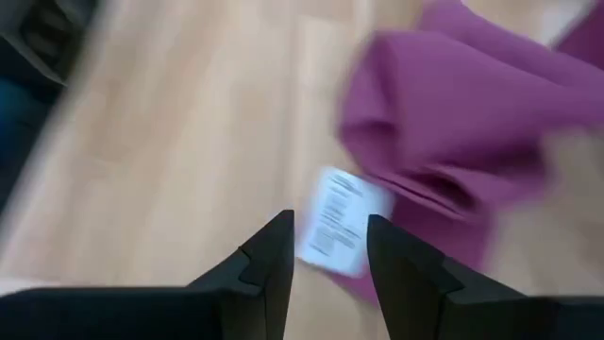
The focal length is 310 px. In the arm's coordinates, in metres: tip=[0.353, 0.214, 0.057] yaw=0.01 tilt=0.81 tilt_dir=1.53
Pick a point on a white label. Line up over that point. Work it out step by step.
White label: at (339, 225)
Where the gripper would land: (316, 254)
Error right in the image ≈ 0.013 m
Error up in the image ≈ 0.016 m
Image right, in the arm's axes = (cos(yaw), sin(yaw)) = (cos(0.01), sin(0.01)) = (1.000, 0.010)
Image up, in the arm's axes = (-sin(yaw), cos(yaw)) = (-0.010, 1.000)
Move = error right · image right + error up · image up = 0.013 · (1.000, 0.010) + 0.016 · (-0.010, 1.000) = (0.013, 0.016) m
New position = tip + move = (0.353, 0.214) + (0.013, 0.016) = (0.366, 0.230) m
Length of the move = √(0.013² + 0.016²) = 0.021 m
Lined up already (within 0.02 m)? 0.021 ≥ 0.02, so no
